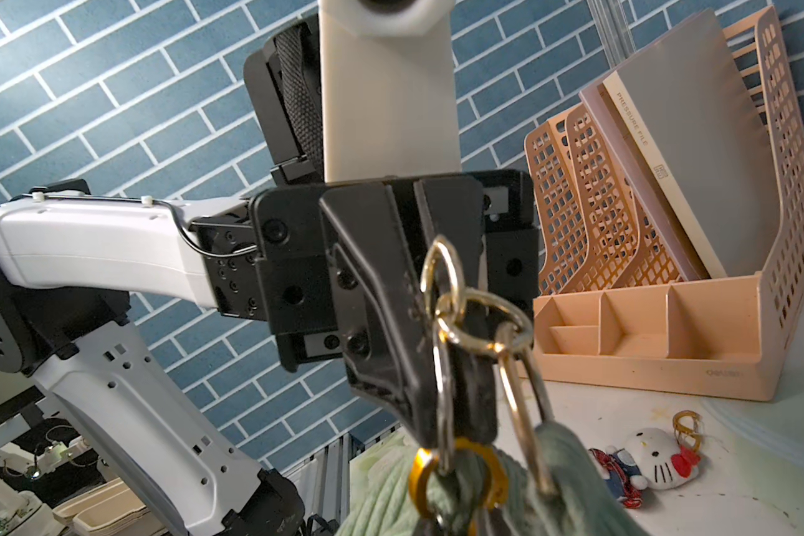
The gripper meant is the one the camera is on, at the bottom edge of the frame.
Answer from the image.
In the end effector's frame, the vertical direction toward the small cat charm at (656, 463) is down.
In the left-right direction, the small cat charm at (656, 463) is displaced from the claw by 6.9 in to the right.
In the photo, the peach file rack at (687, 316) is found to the right of the gripper.
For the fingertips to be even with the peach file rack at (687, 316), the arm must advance 12.8 in.
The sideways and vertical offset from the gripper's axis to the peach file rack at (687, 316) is 9.8 in to the right and 5.4 in down.
